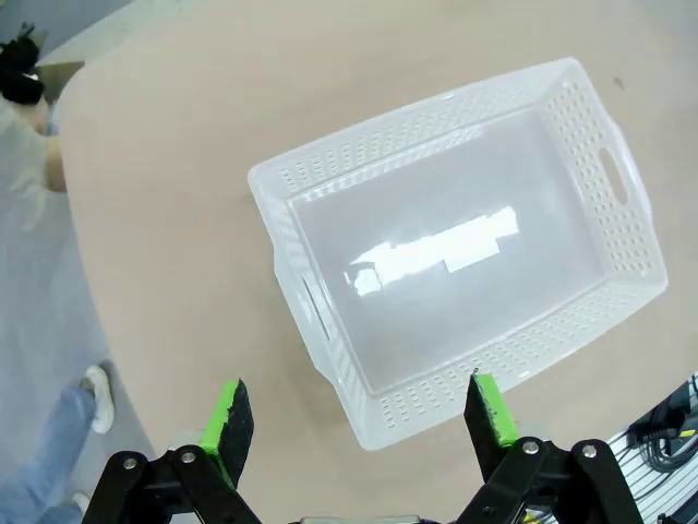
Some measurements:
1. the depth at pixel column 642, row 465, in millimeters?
473 millimeters
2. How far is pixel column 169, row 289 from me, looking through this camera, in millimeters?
332 millimeters
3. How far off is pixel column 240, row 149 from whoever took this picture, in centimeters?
33.1 centimeters
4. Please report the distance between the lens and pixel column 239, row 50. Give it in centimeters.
33.1 centimeters
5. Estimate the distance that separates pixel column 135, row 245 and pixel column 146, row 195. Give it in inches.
1.8 inches
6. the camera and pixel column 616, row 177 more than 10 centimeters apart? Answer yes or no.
yes
